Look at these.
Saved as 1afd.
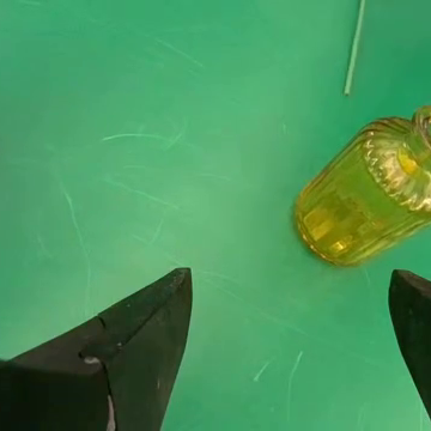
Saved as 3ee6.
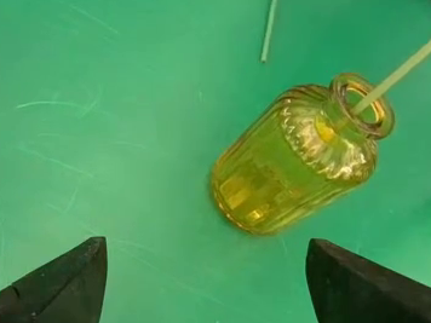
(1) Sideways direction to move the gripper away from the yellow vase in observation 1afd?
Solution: Left.
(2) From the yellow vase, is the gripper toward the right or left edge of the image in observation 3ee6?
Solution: Left.
